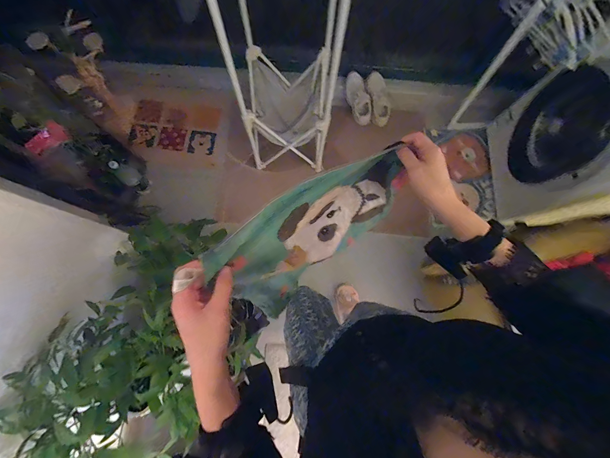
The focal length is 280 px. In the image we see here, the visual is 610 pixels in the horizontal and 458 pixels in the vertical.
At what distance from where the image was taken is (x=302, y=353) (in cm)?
62.3

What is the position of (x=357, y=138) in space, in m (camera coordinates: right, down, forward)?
(0.319, -0.553, 1.707)

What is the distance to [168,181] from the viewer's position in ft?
5.354

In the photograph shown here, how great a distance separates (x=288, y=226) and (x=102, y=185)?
4.184 ft

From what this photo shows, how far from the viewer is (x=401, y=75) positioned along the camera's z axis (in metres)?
1.596

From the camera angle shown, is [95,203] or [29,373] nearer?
[29,373]

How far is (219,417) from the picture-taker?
30.7cm

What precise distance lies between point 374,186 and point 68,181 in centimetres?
132.0

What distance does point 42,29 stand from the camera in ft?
4.196

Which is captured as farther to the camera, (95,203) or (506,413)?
(95,203)

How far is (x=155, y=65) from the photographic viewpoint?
1574 millimetres

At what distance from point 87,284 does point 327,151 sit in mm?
1360

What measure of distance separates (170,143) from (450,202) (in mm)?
1690

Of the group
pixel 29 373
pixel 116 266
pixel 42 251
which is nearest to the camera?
pixel 29 373

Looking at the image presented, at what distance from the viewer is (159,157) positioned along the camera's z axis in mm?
1657

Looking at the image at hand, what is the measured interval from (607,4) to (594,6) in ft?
0.120

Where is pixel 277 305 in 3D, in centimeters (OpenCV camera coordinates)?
(-5.3, 14.8, 54.3)

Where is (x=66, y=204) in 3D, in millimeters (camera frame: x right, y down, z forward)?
(-1062, -109, 1246)

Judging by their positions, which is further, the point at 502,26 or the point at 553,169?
the point at 553,169

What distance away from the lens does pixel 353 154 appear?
5.740 feet

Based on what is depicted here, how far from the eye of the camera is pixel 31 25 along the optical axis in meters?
1.256

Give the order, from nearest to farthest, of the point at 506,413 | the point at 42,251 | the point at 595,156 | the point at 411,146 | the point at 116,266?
the point at 506,413, the point at 411,146, the point at 42,251, the point at 116,266, the point at 595,156

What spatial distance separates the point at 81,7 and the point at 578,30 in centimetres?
214.9
